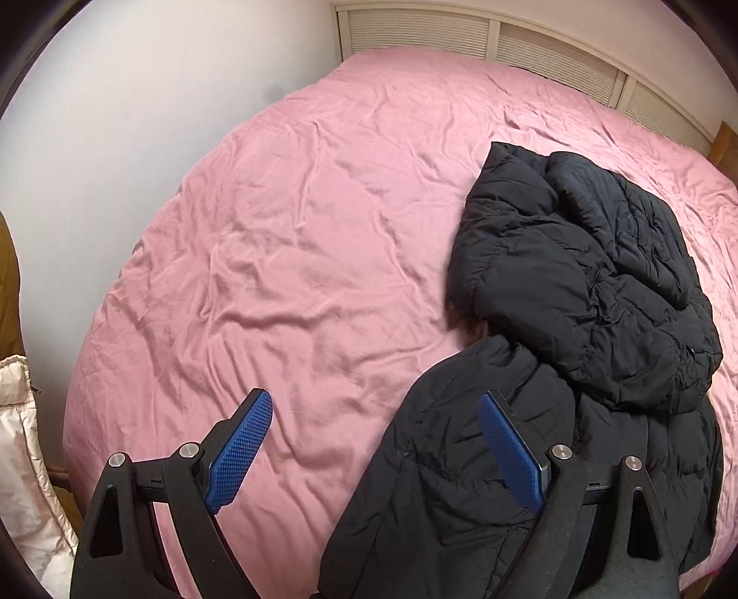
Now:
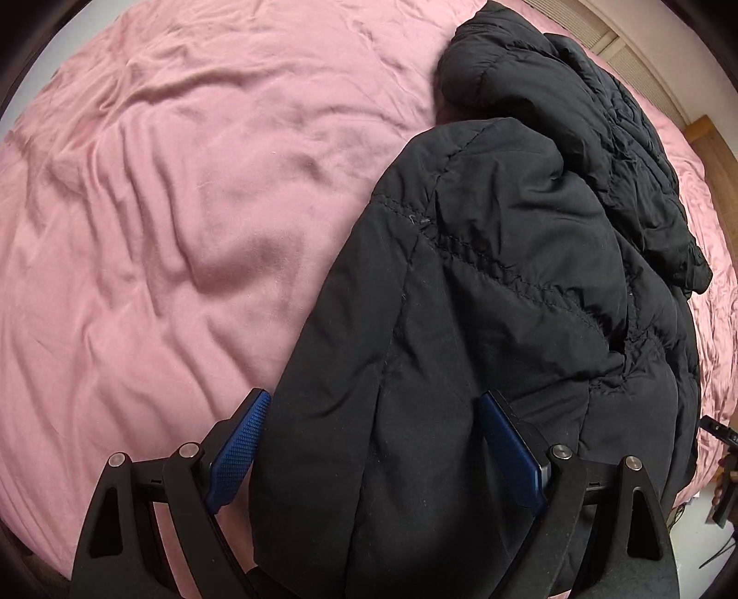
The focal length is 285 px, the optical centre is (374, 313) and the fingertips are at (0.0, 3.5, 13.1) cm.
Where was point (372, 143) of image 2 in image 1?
[391, 383]
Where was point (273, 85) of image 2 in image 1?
[326, 330]
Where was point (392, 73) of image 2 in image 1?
[412, 288]
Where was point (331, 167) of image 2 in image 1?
[367, 403]
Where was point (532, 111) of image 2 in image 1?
[509, 324]
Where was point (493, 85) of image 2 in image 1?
[481, 302]
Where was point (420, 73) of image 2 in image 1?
[434, 278]
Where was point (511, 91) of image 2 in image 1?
[493, 309]
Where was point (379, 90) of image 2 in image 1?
[399, 322]
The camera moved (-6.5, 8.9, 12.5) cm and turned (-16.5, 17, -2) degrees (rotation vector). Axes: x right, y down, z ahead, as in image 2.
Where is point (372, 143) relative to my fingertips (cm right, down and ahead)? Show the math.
In image 1: (391, 383)
Lens distortion: too large to triangulate
Estimated depth ≈ 15.6 cm
Right of the camera ≈ -0.1 cm
Down from the camera ≈ -10.7 cm
From the fingertips = (right, down, depth) − fingertips = (-0.1, -10.7, 15.6) − (0.0, 3.5, 13.1) = (-0.1, -14.2, 2.5) cm
Would the fingertips close on that exact spot? no
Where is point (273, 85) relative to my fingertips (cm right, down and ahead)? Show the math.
In image 1: (326, 330)
Lens distortion: too large to triangulate
Estimated depth ≈ 13.9 cm
Right of the camera ≈ -7.0 cm
Down from the camera ≈ -15.7 cm
From the fingertips = (right, down, depth) − fingertips = (-7.0, -15.7, 13.9) − (0.0, 3.5, 13.1) = (-7.0, -19.2, 0.8) cm
Would the fingertips close on that exact spot? no
